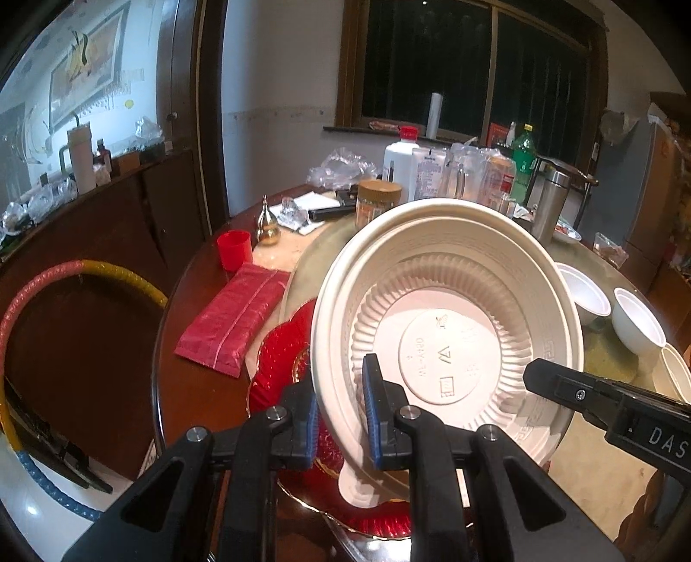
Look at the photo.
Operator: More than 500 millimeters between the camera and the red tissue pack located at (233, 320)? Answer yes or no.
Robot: no
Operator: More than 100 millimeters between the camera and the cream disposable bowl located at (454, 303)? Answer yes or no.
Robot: yes
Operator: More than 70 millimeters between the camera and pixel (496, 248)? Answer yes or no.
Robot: yes
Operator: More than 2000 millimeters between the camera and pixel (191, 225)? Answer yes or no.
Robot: no
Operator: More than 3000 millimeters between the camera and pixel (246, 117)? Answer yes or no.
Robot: no
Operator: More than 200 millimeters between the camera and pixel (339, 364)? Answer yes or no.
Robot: no
